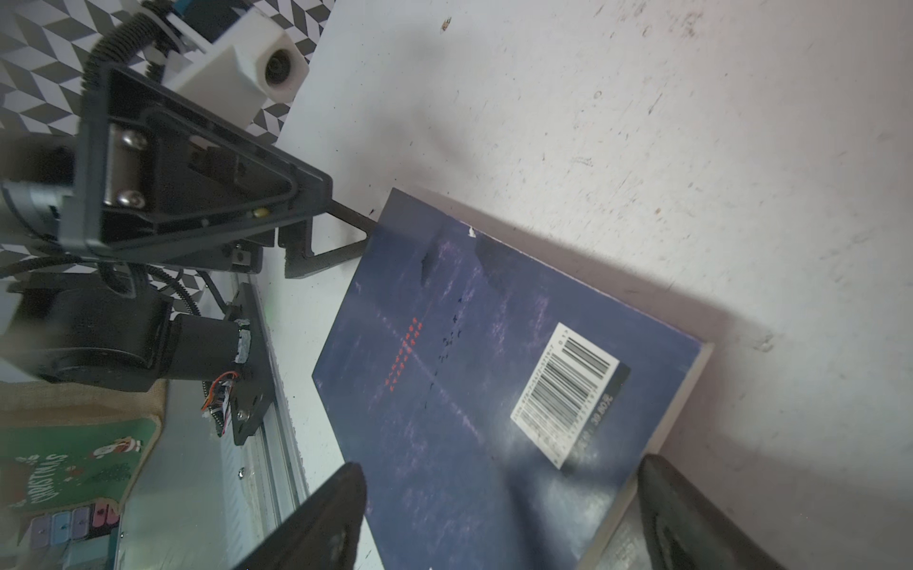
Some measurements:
Teleop here, how wide is the barcode label so I can set the jaws? I need it in mm. Digits only.
23
how long is the barcode label actually, not in the image
I need it in mm. Digits only.
38
